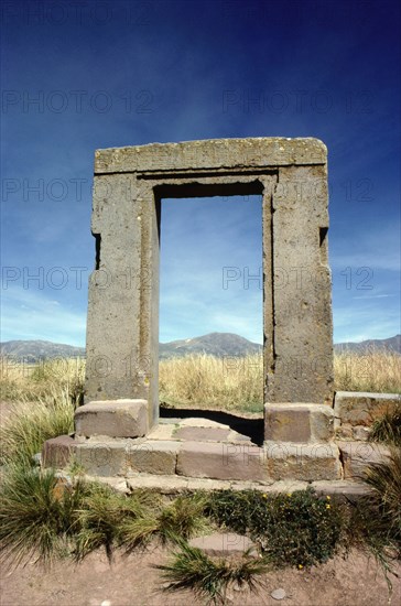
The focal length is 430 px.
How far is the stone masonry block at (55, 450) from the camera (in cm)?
387.1
